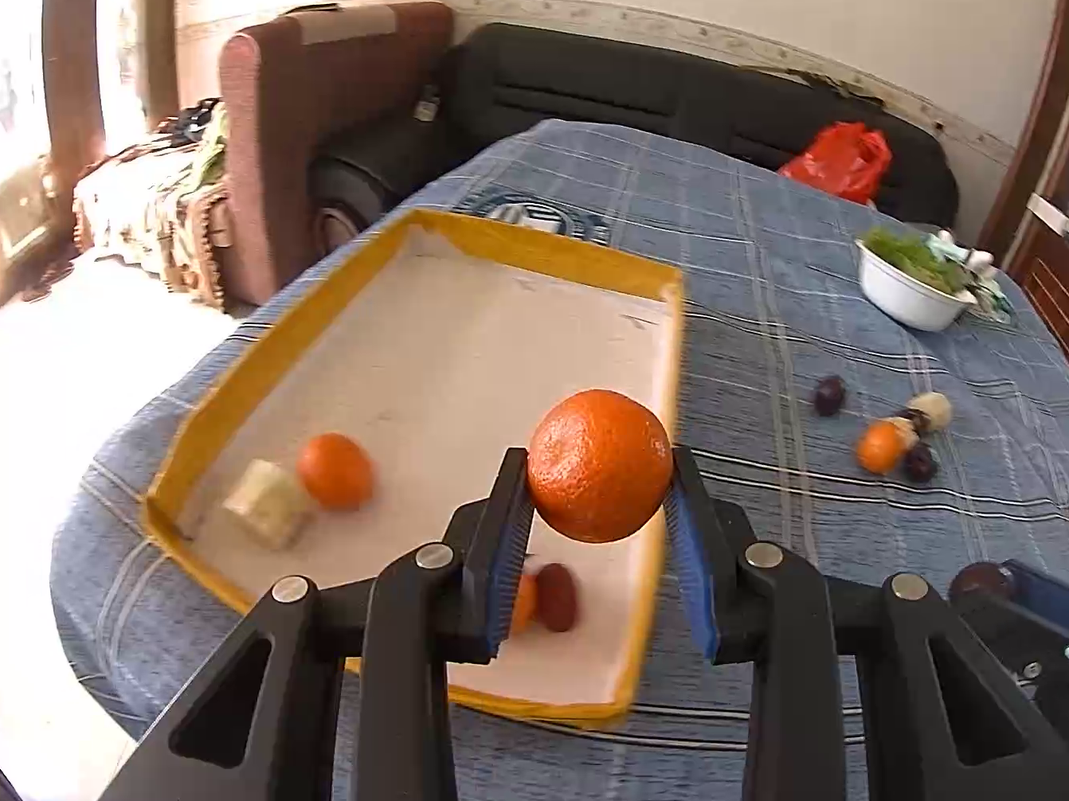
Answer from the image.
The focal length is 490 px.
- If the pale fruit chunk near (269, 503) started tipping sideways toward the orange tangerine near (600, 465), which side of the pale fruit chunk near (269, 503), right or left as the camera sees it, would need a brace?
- right
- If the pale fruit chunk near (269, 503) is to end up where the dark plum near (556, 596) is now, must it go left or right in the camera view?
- right
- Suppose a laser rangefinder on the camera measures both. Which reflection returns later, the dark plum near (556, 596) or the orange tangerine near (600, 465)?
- the dark plum
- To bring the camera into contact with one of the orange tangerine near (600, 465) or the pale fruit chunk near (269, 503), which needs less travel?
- the orange tangerine
